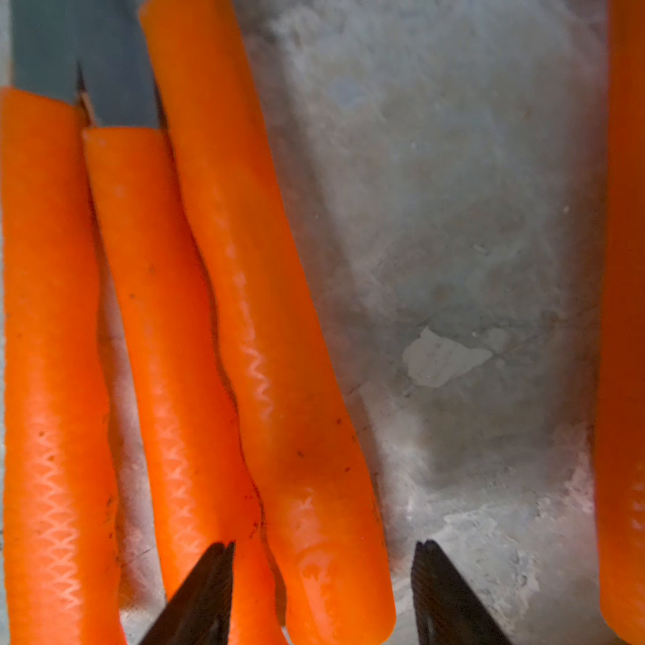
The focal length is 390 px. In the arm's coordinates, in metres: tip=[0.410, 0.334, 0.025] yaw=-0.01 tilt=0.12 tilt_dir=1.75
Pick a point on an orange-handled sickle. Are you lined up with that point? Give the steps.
Orange-handled sickle: at (302, 452)
Spot straight below the gripper: (317, 563)
Offset right in the image ≈ -0.003 m
Offset up in the image ≈ 0.028 m
Image right, in the arm's axes = (cos(yaw), sin(yaw)) = (cos(-0.01), sin(-0.01)) = (1.000, -0.010)
Image up, in the arm's axes = (-sin(yaw), cos(yaw)) = (0.010, 1.000)
Move = offset right * image right + offset up * image up = -0.003 * (1.000, -0.010) + 0.028 * (0.010, 1.000) = (-0.003, 0.028) m
Target = tip + move = (0.410, 0.334) + (-0.003, 0.028) = (0.407, 0.362) m
Length of the move = sqrt((-0.003)^2 + 0.028^2) = 0.028 m
Lined up (within 0.02 m)? 0.028 >= 0.02, so no
